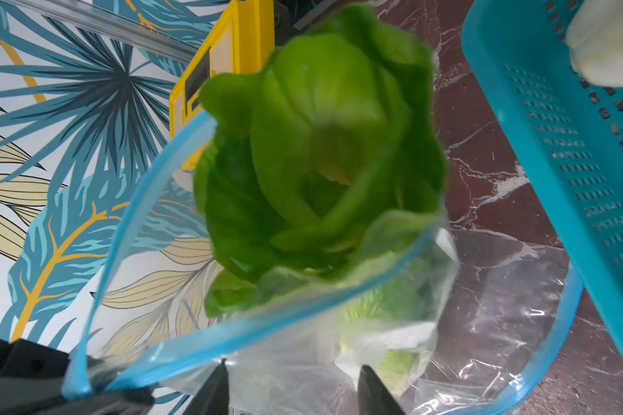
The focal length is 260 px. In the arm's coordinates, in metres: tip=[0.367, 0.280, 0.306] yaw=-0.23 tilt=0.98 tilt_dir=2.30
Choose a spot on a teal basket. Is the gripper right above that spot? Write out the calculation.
Teal basket: at (588, 134)
Spot straight below the gripper: (502, 287)
Gap right in the picture ≈ 0.063 m
Gap up in the picture ≈ 0.134 m
Picture right, in the arm's axes = (cos(yaw), sin(yaw)) = (cos(-0.23), sin(-0.23)) = (0.974, -0.228)
Picture up, in the arm's axes = (-sin(yaw), cos(yaw)) = (0.228, 0.974)
Move = gap right · picture right + gap up · picture up = 0.063 · (0.974, -0.228) + 0.134 · (0.228, 0.974) = (0.092, 0.116) m
Goal = tip + move = (0.367, 0.280) + (0.092, 0.116) = (0.459, 0.396) m
Distance to move = √(0.092² + 0.116²) = 0.148 m
Lined up (within 0.02 m)? 0.148 ≥ 0.02, so no
